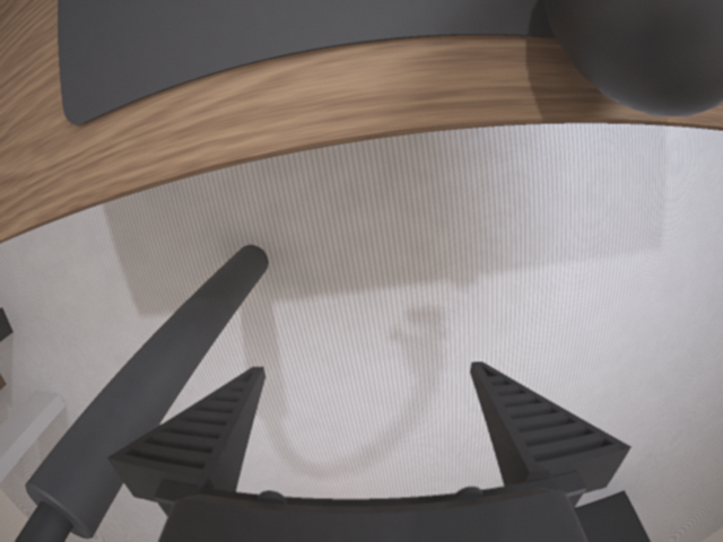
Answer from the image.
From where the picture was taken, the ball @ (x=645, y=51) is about 0.052 metres away.
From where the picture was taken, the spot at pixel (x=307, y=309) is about 0.964 metres away.
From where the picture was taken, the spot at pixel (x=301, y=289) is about 0.942 metres away.
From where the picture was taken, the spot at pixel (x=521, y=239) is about 0.870 metres away.
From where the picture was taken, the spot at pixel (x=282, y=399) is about 1.087 metres away.
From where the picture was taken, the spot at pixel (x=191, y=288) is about 0.956 metres away.
